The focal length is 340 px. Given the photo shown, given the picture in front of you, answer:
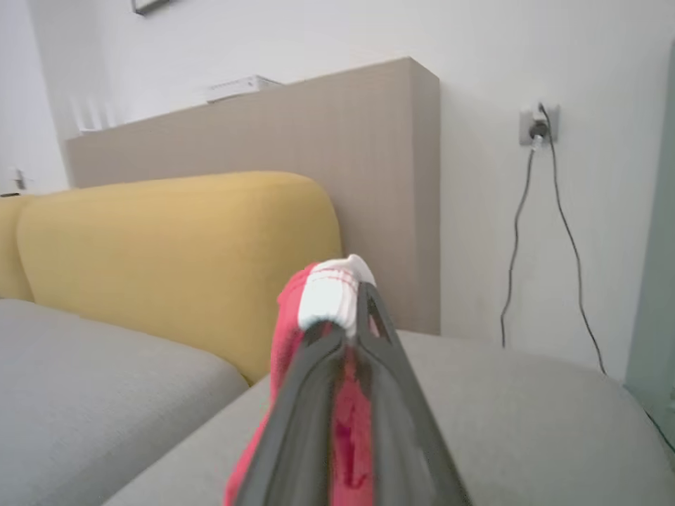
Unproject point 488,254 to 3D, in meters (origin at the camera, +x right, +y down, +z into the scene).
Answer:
(0.442, 0.005, 0.987)

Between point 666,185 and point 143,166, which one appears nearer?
point 666,185

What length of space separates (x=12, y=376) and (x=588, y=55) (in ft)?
4.432

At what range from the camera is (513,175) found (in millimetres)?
907

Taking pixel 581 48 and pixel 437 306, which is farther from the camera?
pixel 437 306

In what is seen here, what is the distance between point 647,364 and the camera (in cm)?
72.6

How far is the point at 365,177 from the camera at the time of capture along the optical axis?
836mm

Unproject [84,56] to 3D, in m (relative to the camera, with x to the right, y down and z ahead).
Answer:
(-1.130, -0.878, 1.546)

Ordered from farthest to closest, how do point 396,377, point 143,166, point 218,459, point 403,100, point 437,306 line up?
point 143,166
point 437,306
point 403,100
point 218,459
point 396,377

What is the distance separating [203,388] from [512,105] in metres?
0.963

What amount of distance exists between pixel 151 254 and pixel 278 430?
0.836 m

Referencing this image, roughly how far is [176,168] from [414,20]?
85.3cm

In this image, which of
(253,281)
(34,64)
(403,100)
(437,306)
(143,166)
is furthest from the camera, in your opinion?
(34,64)

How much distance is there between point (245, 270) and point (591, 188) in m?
0.848

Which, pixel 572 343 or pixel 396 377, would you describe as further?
pixel 572 343

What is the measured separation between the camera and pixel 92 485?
413 mm

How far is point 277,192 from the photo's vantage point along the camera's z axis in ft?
2.262

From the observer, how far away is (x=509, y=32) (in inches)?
33.11

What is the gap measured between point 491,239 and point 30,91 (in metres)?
1.980

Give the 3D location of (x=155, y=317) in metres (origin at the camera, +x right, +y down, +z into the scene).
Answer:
(-0.440, 0.156, 0.830)

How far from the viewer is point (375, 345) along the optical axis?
76 millimetres

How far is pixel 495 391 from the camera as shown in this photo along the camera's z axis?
1.436 feet

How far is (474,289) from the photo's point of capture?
1033 millimetres
